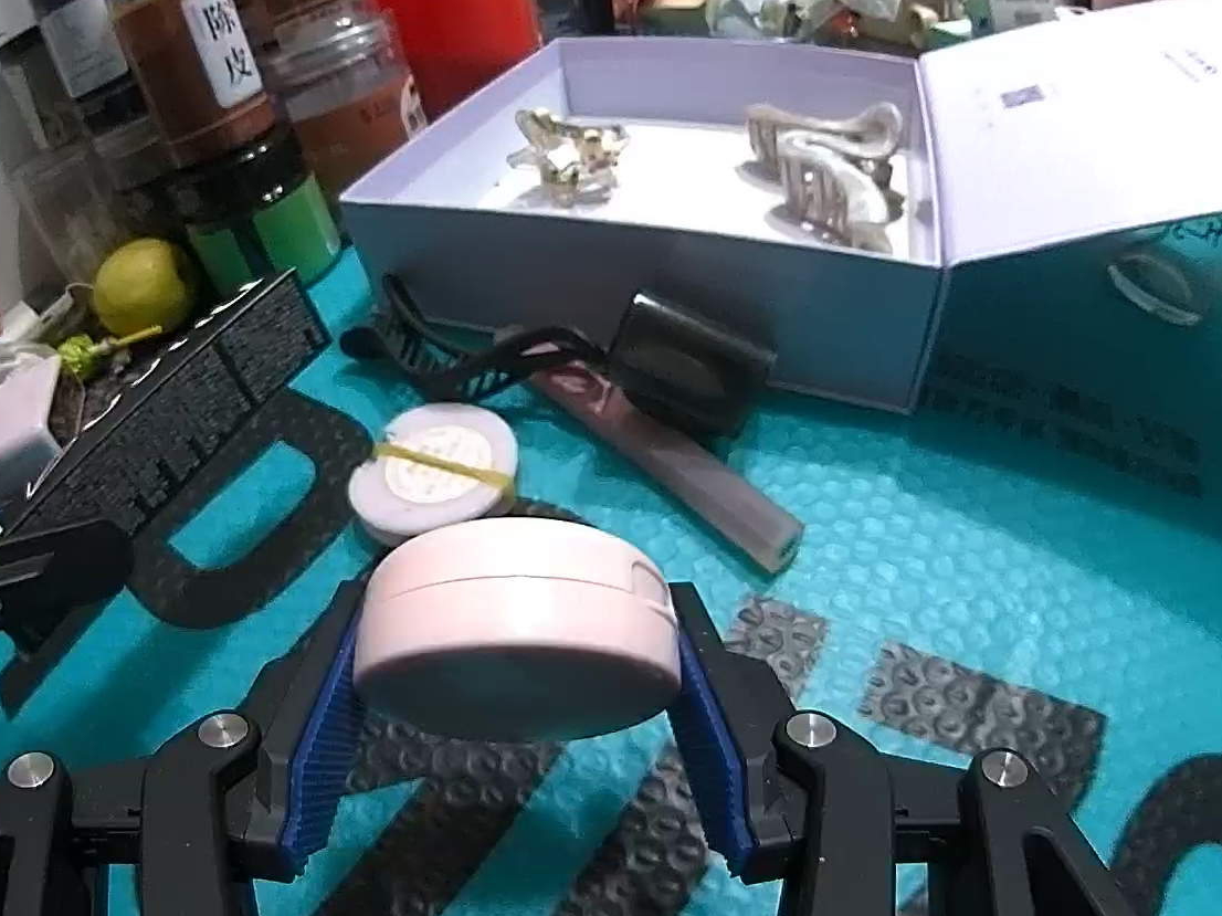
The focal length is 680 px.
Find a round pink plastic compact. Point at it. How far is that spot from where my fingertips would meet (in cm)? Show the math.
Where the fingertips would meet: pixel (523, 604), depth ≈ 12.9 cm
Round pink plastic compact: pixel (509, 628), depth ≈ 8.0 cm
Forward = object depth - fingertip depth = 8.0 - 12.9 = -4.9 cm
Right of the fingertips ≈ -0.2 cm
Down from the fingertips ≈ -1.1 cm
Total distance = sqrt(forward^2 + right^2 + down^2) = sqrt((-4.9)^2 + (-0.2)^2 + (-1.1)^2) = 5.0 cm
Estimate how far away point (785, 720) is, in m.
0.075
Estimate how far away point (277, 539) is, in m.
0.211
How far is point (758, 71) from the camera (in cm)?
33.6
